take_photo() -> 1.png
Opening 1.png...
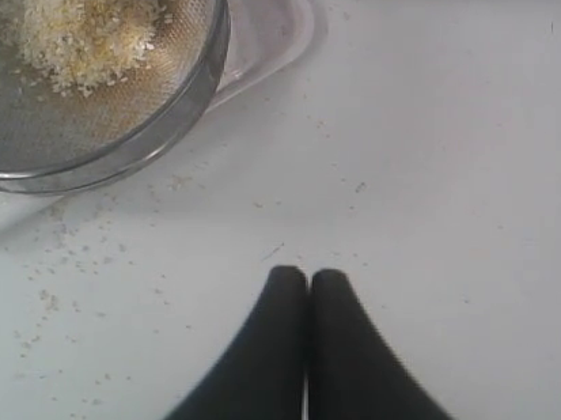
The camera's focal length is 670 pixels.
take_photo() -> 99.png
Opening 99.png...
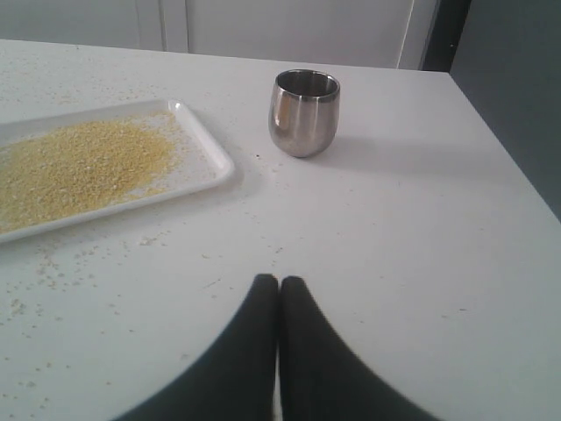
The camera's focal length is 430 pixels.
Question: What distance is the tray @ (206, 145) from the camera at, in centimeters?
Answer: I'd say 47.5 cm.

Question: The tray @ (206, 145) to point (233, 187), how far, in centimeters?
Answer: The distance is about 7.7 cm.

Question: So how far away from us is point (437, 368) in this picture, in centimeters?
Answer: Somewhere near 27.9 cm.

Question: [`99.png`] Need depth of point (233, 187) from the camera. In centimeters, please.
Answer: Estimated at 42.4 cm.

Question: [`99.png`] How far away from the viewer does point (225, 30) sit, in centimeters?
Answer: 92.4 cm, roughly.

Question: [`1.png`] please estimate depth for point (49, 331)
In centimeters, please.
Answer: I'd estimate 40.1 cm.

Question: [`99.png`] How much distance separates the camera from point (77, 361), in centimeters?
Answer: 27.2 cm or so.

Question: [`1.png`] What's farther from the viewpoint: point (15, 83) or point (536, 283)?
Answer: Point (15, 83) is the more distant one.

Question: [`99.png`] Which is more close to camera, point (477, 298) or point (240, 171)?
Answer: Going with point (477, 298).

